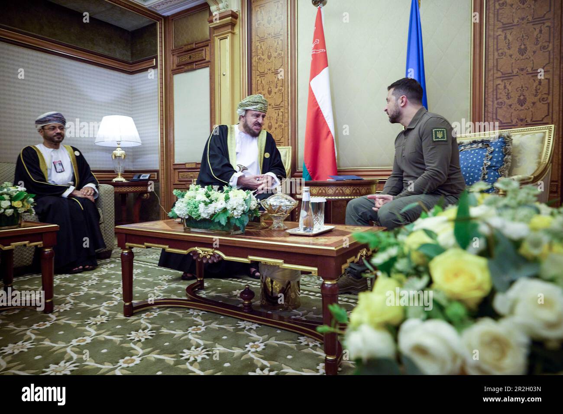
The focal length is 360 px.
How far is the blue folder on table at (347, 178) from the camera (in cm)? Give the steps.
Endpoints: (327, 178), (363, 178)
True span ≈ 39.2 cm
Span in the image = 363 - 327 = 36 px
Distance from the camera = focal length · true span / span in the image = 360 · 39.2 / 36 = 392.0 cm
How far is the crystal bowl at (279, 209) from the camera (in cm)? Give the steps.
Endpoints: (279, 192), (279, 229)
True span ≈ 22.9 cm
Span in the image = 229 - 192 = 37 px
Distance from the camera = focal length · true span / span in the image = 360 · 22.9 / 37 = 222.8 cm
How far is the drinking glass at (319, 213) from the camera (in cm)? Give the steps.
Endpoints: (318, 196), (318, 229)
True span ≈ 18.9 cm
Span in the image = 229 - 196 = 33 px
Distance from the camera = focal length · true span / span in the image = 360 · 18.9 / 33 = 206.2 cm
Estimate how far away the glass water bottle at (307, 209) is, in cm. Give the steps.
Endpoints: (306, 186), (306, 232)
True span ≈ 26.0 cm
Span in the image = 232 - 186 = 46 px
Distance from the camera = focal length · true span / span in the image = 360 · 26.0 / 46 = 203.5 cm
